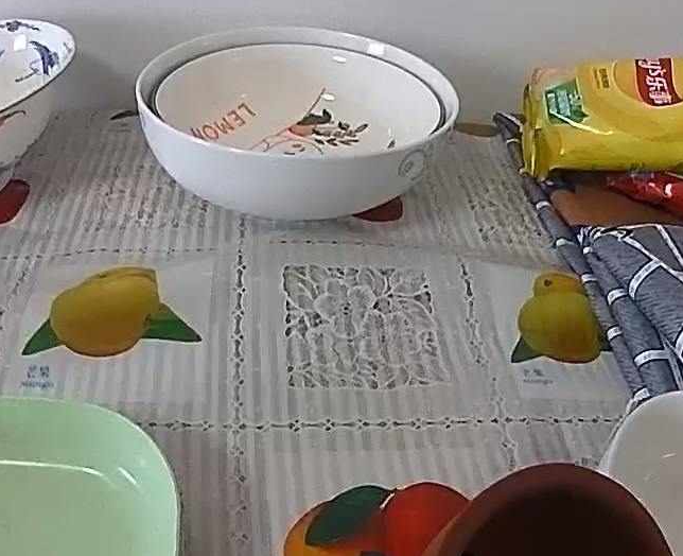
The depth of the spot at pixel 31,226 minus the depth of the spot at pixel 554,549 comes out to 24.4 centimetres.
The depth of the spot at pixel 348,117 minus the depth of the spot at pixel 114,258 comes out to 10.9 centimetres.
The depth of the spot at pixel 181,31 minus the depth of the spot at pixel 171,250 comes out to 10.9 centimetres.
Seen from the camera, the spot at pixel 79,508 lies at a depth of 22.4 centimetres.
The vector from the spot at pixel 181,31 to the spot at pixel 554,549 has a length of 45.6 centimetres.
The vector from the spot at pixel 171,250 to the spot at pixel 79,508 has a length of 16.8 centimetres.
